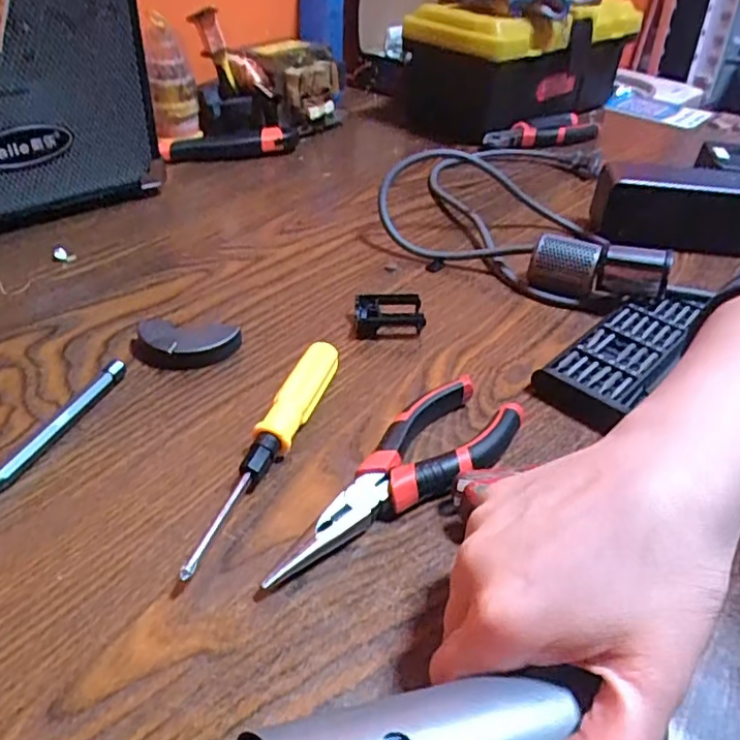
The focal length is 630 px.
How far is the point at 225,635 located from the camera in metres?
0.24

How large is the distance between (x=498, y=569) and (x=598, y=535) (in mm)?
32

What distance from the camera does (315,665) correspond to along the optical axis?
238 millimetres

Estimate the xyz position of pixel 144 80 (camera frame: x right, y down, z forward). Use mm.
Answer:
(-180, -231, 501)

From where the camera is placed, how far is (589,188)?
582 millimetres

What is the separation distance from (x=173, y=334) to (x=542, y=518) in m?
0.25

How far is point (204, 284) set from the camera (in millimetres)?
433

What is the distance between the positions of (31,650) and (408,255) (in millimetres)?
347

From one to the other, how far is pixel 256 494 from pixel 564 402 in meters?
0.18

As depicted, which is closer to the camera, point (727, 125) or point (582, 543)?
point (582, 543)

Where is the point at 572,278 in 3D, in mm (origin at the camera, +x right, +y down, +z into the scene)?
(139, -63, 433)

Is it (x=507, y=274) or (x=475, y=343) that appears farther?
(x=507, y=274)

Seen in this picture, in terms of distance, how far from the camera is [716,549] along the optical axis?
7.50 inches

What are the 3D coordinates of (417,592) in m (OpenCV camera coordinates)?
(0.020, 0.093, 0.263)

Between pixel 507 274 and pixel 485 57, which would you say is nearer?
pixel 507 274

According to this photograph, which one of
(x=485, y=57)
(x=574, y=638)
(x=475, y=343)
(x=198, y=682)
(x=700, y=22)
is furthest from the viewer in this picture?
(x=700, y=22)

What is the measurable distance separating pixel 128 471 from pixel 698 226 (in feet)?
1.42

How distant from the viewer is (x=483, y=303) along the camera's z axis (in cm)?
43.7

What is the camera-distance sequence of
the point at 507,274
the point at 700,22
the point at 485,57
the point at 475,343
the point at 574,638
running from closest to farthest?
the point at 574,638 → the point at 475,343 → the point at 507,274 → the point at 485,57 → the point at 700,22

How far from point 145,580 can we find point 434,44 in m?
0.55

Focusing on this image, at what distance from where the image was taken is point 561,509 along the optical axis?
0.20 metres

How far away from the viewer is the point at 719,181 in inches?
19.10

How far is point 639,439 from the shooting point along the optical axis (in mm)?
214
